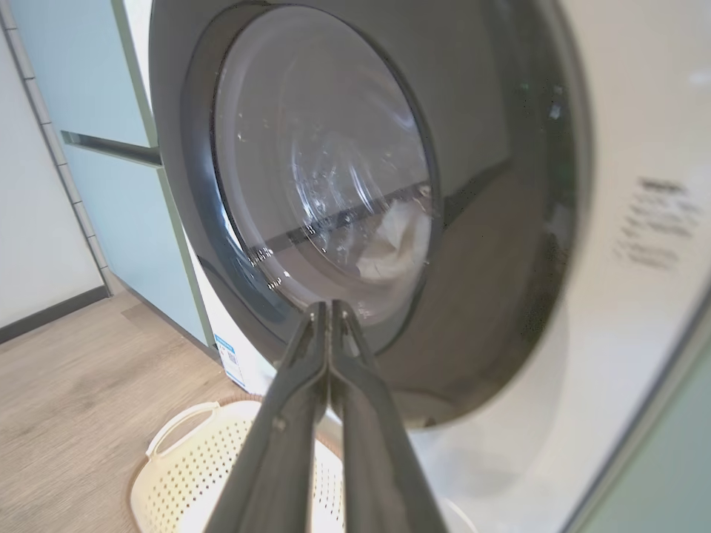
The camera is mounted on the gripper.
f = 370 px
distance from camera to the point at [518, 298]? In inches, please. Somewhere near 8.8 in.
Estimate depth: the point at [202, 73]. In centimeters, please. Approximately 36.8 cm.
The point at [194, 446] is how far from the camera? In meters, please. About 0.525 m from the camera.
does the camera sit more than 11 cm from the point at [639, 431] yes
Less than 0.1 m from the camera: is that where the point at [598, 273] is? no
